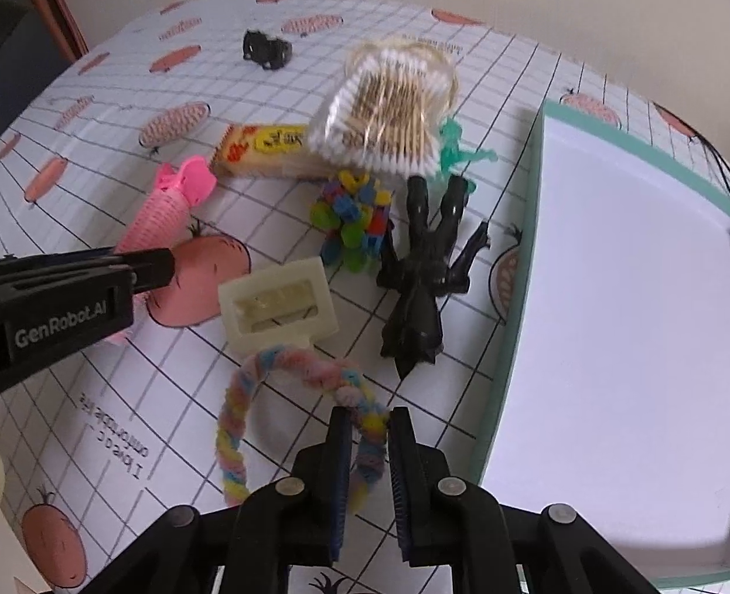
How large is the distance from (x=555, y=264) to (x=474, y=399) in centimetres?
11.3

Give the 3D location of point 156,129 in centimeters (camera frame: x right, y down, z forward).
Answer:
(-23.1, -19.2, 32.1)

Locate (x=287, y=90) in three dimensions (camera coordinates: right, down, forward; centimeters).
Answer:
(-8.1, -22.0, 32.9)

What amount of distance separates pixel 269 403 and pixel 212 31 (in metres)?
0.595

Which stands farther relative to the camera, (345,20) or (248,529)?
(345,20)

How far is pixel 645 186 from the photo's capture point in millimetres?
266

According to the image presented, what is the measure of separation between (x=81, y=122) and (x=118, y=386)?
1.526 ft

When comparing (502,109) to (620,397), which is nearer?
(620,397)

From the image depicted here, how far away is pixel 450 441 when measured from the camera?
18.6 cm

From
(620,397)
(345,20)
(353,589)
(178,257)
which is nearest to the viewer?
(353,589)

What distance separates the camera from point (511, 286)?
0.222 m

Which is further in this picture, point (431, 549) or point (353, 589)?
point (353, 589)

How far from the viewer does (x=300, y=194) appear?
0.861ft

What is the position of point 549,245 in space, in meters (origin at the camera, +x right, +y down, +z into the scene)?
(0.133, -0.038, 0.233)

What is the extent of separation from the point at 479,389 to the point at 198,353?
17.7cm

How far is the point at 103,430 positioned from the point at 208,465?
0.094 meters

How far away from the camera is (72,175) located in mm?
314

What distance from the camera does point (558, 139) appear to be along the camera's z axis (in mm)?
285

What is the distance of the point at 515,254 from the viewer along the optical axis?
23.4 cm

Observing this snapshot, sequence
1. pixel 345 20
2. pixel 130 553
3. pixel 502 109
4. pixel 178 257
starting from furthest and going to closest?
pixel 345 20
pixel 502 109
pixel 178 257
pixel 130 553

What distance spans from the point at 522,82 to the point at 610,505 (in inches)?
16.39

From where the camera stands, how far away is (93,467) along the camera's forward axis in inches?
7.18

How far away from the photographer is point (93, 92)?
421 mm
